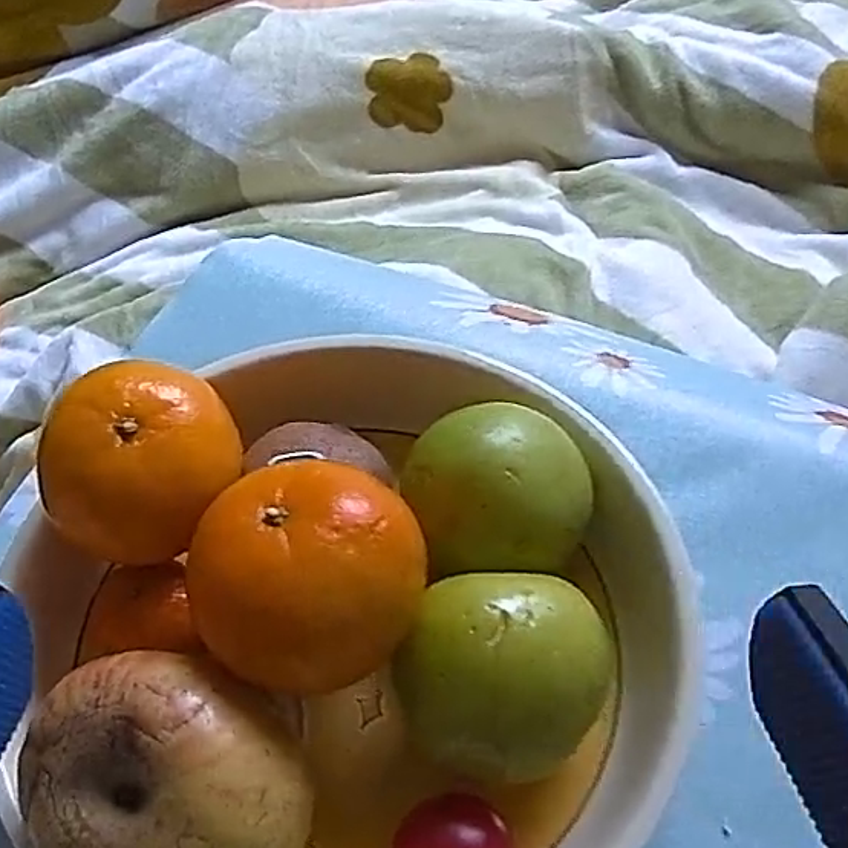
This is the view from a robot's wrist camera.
[request] Horizontal direction for moving the orange seen at (308, 556) to the green apple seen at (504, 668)? (left/right)
A. right B. left
[reply] A
[request] Someone wants to drag the white bowl seen at (368, 383) to the green apple. Do they drag it right or left in the picture?
A. left B. right
[reply] B
[request] Destination is the white bowl seen at (368, 383). Moving the orange seen at (308, 556) there: closer to the camera or farther from the camera?
A. farther B. closer
[reply] A
[request] is the orange seen at (308, 556) narrow enough for a gripper opening of 80 mm?
A. Yes B. No
[reply] A
[request] Going by the picture alone, is the green apple up or down from the white bowl seen at (368, 383)? Pick one.
A. down B. up
[reply] A
